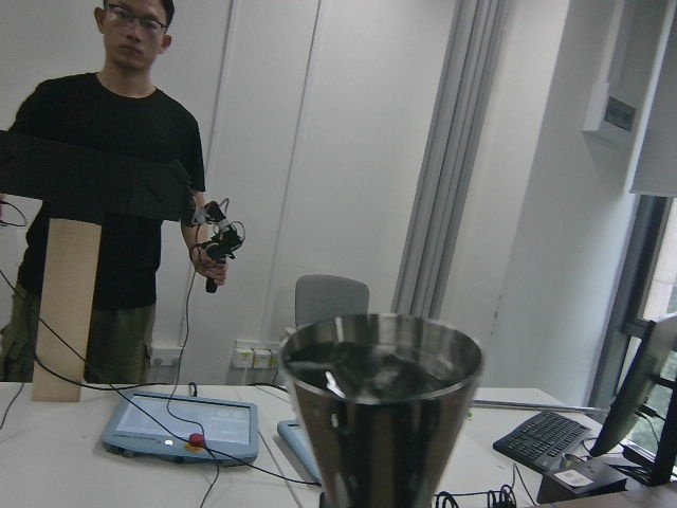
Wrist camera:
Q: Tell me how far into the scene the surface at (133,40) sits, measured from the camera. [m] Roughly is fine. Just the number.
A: 1.2
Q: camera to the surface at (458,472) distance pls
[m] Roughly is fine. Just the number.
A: 1.0
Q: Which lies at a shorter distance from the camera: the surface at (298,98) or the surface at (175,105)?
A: surface at (175,105)
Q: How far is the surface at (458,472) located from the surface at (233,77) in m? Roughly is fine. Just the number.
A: 1.8
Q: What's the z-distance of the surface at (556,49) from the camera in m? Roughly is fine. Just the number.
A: 2.2
